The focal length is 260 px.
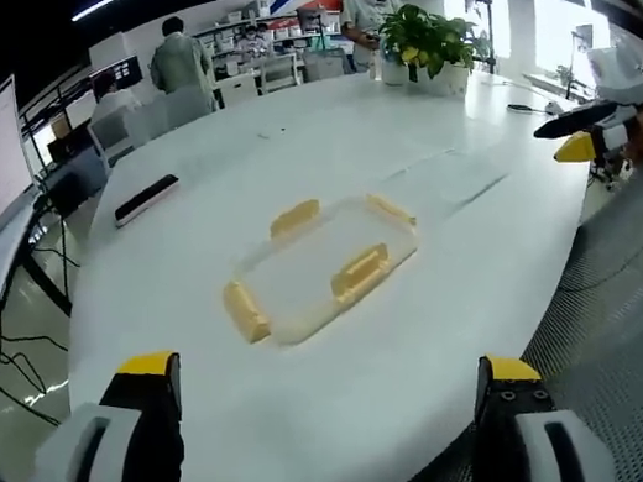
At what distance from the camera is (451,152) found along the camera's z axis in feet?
1.288

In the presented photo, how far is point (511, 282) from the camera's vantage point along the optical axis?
19.7 centimetres

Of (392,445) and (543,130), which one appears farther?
(543,130)

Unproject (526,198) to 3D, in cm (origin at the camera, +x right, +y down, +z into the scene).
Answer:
(28.5, -5.9, 28.0)

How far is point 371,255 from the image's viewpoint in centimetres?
20.7

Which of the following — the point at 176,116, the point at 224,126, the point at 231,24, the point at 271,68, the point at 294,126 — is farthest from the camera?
the point at 231,24

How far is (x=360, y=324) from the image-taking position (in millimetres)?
200

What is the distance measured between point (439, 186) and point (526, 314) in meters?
0.207

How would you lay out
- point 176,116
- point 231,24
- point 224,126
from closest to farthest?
point 224,126 → point 176,116 → point 231,24

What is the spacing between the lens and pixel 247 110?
834 millimetres

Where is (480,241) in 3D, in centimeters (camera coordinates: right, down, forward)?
(16.7, 0.1, 24.0)

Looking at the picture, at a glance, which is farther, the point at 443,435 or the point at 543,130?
the point at 543,130

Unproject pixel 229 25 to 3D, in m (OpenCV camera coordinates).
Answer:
(-1.673, -3.765, 3.215)

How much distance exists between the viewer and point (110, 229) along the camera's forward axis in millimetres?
386

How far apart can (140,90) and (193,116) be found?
92.44 inches

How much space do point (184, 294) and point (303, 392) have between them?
163 mm

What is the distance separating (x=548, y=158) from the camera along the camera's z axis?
35.6 centimetres

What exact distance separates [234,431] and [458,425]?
0.156 meters

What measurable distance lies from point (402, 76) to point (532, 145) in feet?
2.077

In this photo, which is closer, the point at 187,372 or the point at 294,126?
the point at 187,372

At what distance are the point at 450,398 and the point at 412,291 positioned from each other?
0.325 ft

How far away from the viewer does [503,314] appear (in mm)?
177

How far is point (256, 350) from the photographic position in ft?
0.638
